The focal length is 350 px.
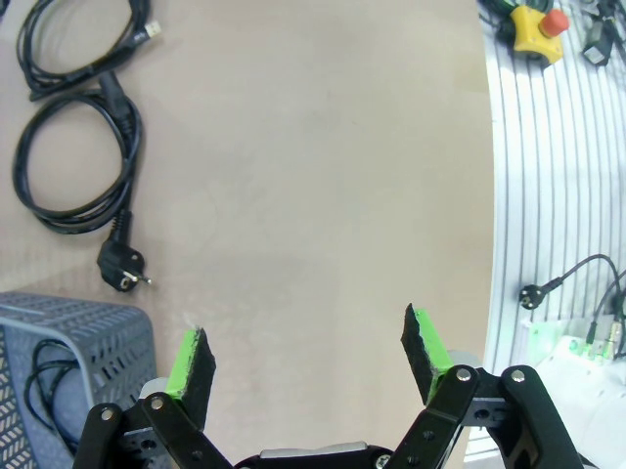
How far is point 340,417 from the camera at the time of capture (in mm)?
298

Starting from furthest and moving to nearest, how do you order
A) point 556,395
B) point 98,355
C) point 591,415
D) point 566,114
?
1. point 566,114
2. point 556,395
3. point 591,415
4. point 98,355

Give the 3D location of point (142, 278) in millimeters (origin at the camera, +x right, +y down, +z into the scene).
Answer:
(-140, 32, 265)

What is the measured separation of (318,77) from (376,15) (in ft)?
0.304

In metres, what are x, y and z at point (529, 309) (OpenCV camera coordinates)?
(0.296, 0.096, 0.421)

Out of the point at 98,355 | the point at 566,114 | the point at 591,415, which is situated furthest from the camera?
the point at 566,114

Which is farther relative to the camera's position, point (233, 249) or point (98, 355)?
point (233, 249)

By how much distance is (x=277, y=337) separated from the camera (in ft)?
0.964

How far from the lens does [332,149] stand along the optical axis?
0.293 m

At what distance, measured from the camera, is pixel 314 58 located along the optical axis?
0.290m

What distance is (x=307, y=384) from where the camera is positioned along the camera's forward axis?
0.296m

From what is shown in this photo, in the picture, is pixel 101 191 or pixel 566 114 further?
pixel 566 114

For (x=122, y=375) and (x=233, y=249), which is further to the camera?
(x=233, y=249)

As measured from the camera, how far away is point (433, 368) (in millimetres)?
98

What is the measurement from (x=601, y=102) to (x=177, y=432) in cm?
73.0

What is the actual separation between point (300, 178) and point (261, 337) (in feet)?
0.455

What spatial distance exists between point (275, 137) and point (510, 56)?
0.423 m

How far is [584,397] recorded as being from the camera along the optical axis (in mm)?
350

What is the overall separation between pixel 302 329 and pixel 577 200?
478 mm

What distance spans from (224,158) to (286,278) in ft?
0.373

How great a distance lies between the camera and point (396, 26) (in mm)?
293

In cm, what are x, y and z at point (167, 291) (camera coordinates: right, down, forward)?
(-12.7, 4.5, 28.9)

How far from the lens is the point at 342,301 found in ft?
0.970
